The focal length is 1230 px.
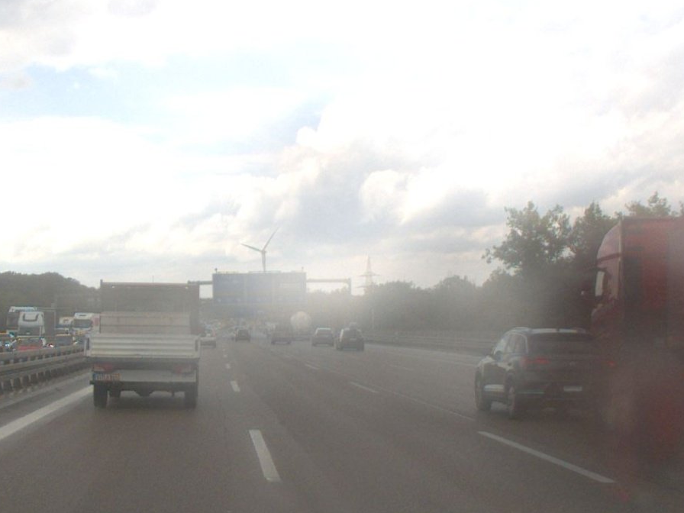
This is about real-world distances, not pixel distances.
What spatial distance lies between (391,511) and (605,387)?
10416 mm

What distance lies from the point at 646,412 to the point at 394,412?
4671mm

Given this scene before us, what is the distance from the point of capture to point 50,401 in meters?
23.9

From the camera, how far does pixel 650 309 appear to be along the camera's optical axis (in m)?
25.9

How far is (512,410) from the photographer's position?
2311 cm

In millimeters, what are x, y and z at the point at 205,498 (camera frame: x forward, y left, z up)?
(10762, 1202, -2035)

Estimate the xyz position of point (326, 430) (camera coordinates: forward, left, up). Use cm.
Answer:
(1814, 23, -245)

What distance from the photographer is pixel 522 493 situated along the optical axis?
11.4m

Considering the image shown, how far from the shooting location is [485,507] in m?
10.4

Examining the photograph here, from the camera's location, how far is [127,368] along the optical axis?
23320 millimetres

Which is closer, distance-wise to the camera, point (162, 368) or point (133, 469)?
point (133, 469)

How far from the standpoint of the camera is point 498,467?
13.5 m

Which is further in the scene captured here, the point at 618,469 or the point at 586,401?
the point at 586,401

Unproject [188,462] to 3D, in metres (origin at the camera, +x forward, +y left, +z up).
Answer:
(13.37, 1.69, -2.16)

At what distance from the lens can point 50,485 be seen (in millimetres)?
11262

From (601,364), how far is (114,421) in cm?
776

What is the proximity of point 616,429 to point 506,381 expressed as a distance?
5.98 feet

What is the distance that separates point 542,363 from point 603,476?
23.5 feet

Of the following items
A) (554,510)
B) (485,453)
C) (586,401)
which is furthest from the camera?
(586,401)

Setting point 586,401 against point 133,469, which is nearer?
point 133,469

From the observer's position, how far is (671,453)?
15154mm

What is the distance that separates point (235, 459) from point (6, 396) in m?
11.4

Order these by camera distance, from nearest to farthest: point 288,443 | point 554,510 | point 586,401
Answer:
point 554,510 → point 288,443 → point 586,401
